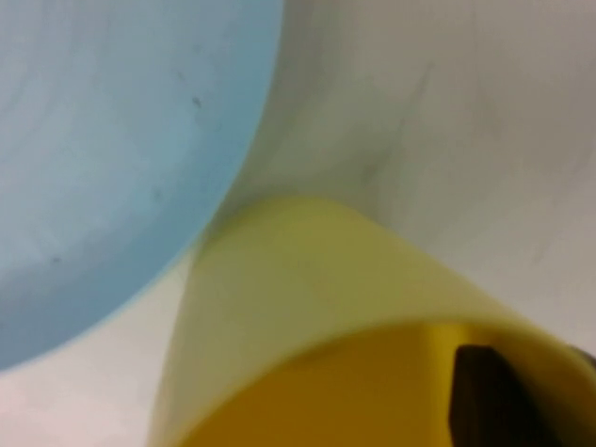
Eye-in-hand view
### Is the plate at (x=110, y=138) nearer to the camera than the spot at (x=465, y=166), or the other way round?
The plate at (x=110, y=138)

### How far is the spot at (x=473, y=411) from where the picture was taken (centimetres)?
9.5 centimetres

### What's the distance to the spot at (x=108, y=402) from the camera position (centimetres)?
19.8 centimetres

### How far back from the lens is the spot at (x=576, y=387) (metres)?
0.101 metres

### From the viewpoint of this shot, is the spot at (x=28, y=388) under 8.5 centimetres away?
No

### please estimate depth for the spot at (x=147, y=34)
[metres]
0.153 metres

